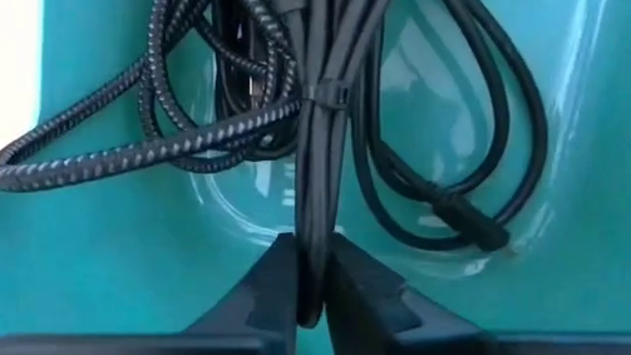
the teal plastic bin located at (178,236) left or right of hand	left
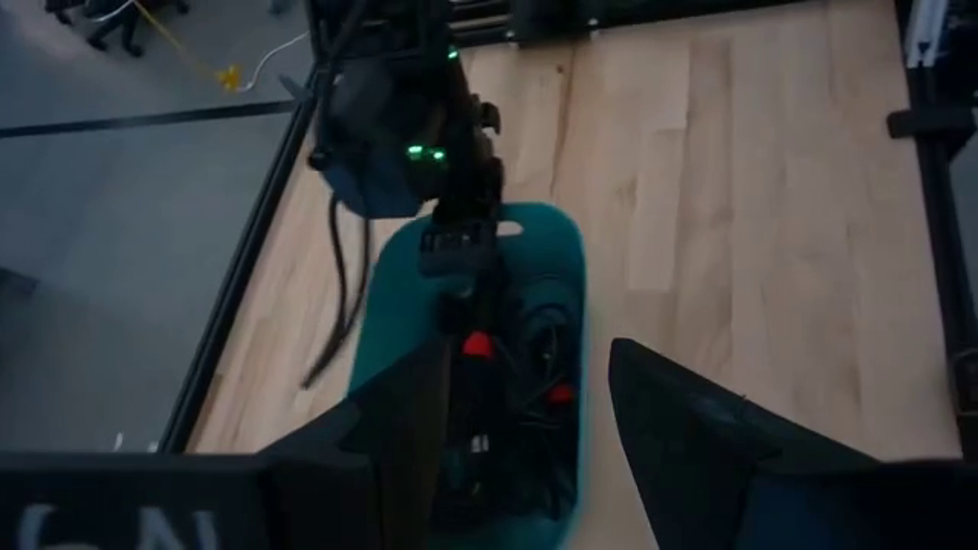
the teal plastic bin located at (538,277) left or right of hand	right
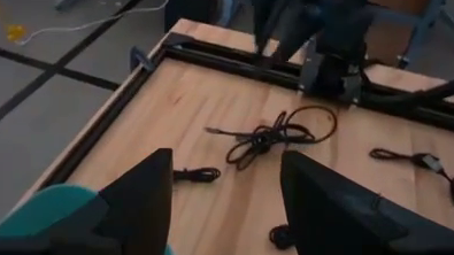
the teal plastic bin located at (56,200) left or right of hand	left
